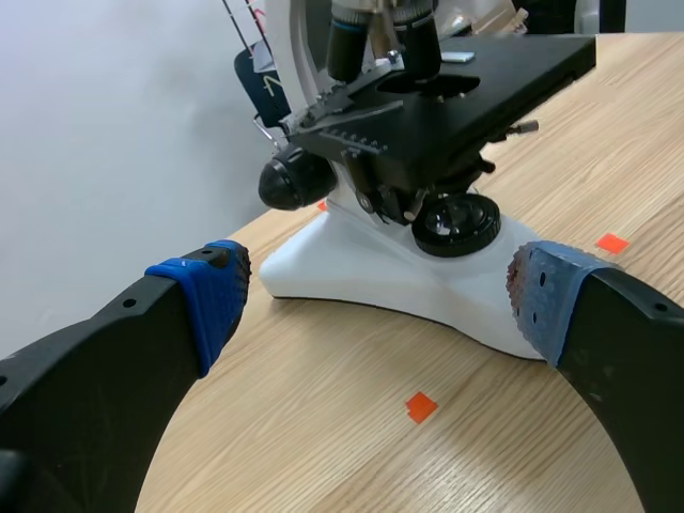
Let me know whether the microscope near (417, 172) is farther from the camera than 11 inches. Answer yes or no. No
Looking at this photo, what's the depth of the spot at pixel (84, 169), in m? 1.067 meters
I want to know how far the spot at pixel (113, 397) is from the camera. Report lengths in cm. 7.7 centimeters
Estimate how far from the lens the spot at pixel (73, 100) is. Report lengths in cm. 102.3 centimeters
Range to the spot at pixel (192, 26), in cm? 121.8 centimeters
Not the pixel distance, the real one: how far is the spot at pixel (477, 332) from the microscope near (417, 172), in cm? 15.2 centimeters
